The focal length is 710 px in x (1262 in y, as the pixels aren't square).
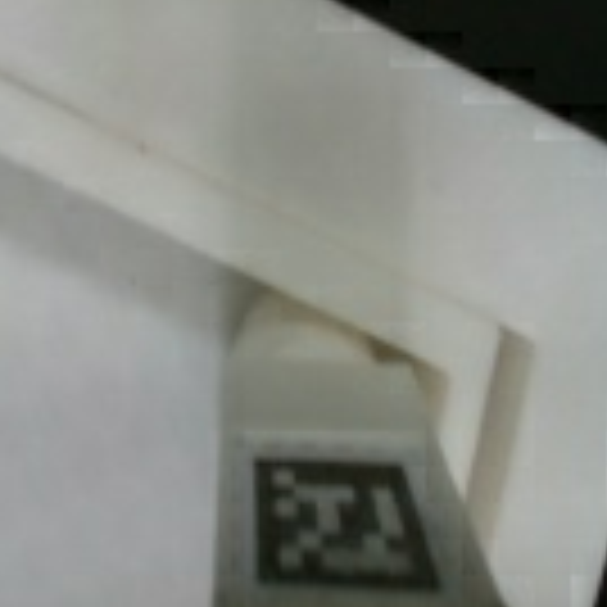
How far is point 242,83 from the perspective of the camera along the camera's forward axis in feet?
0.36

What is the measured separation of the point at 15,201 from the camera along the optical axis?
0.14m

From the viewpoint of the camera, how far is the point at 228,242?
114mm

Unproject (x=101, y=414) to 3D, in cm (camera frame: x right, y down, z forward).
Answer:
(-4.1, 1.3, 14.4)

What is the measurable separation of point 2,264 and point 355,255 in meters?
0.07

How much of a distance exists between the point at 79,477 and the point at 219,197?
2.17 inches

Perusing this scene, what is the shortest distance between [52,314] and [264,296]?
42mm

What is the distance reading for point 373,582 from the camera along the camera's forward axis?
0.08 meters

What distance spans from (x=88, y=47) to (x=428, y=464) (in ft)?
0.20

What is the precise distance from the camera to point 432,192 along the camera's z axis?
116mm

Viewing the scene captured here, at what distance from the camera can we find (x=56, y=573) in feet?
0.49

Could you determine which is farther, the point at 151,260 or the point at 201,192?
the point at 151,260

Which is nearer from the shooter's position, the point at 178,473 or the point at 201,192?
the point at 201,192

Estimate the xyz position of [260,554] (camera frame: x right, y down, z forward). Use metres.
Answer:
(-0.005, 0.016, 0.079)

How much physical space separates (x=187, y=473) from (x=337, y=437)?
0.06 metres

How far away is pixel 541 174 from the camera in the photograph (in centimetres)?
11.7

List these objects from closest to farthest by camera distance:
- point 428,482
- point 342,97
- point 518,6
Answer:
point 428,482 → point 342,97 → point 518,6

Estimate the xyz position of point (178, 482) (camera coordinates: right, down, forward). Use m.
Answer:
(-0.026, 0.021, 0.148)

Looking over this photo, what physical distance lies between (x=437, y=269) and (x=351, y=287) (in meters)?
0.01

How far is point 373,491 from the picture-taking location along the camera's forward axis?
90mm

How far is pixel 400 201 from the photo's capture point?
4.56 inches

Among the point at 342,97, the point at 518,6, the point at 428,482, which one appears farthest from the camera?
the point at 518,6

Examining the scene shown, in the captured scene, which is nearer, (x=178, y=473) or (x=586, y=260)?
(x=586, y=260)
